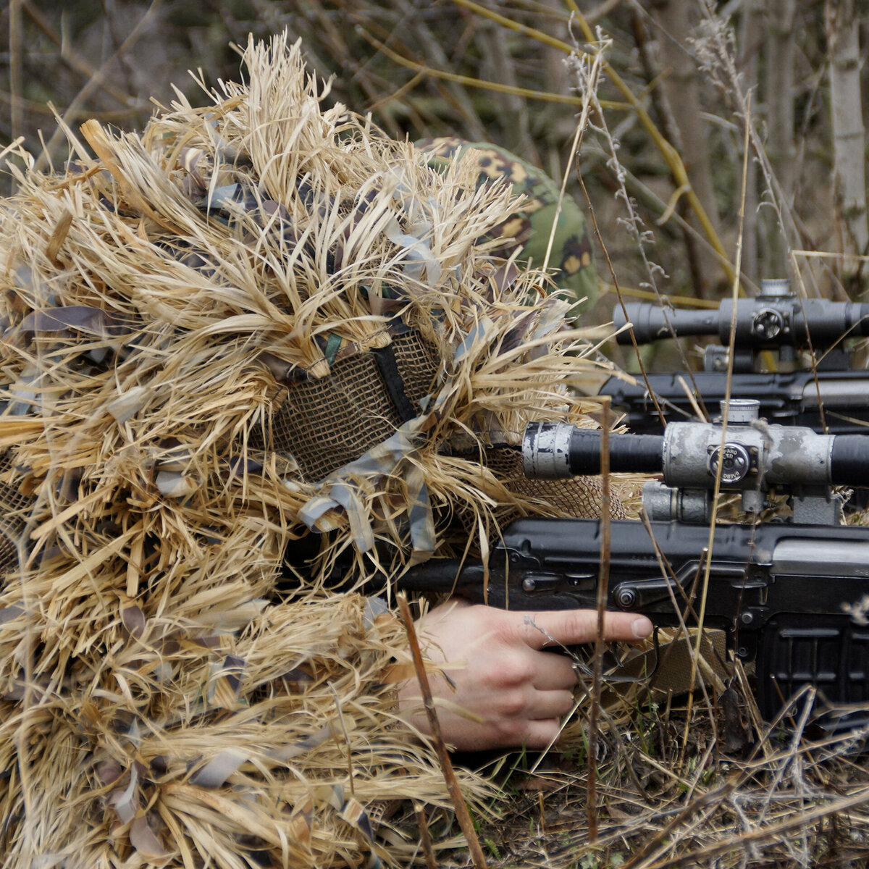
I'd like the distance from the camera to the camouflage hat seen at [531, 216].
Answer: Approx. 1190 mm
